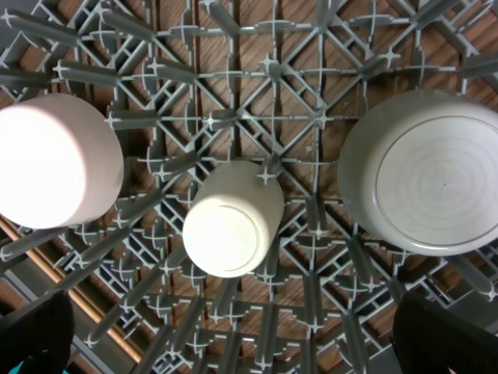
How far does the hand have to reach forward to get level with the white cup at <47, 145>? Tell me briefly.
Answer: 16.9 cm from the fingertips.
how far left-right is the white cup at <47, 145> relative to the hand
Answer in a sentence.
Answer: It's 14.1 cm to the left.
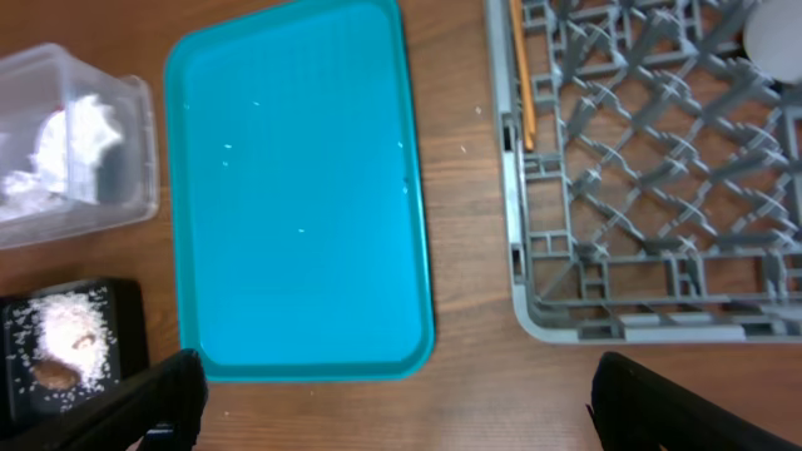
How far does the hand have to reach forward to get level with the dish rack at <653, 189>? Tell me briefly.
Answer: 25.5 cm from the fingertips.
how far left-right is the dish rack at <653, 189> relative to the hand
Answer in a sentence.
Answer: It's 21.7 cm to the right.
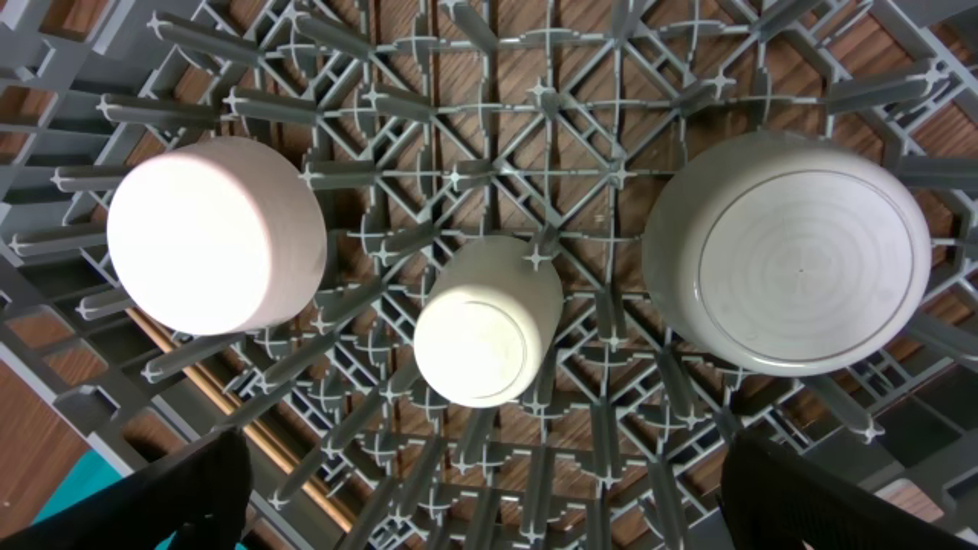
How far does the hand have to reach forward to get level with the white cup at <216, 216>? Tell me briefly.
Answer: 16.9 cm from the fingertips.
how far left-right is the white cup at <216, 216> relative to the hand
Answer in a sentence.
Answer: It's 13.9 cm to the left.
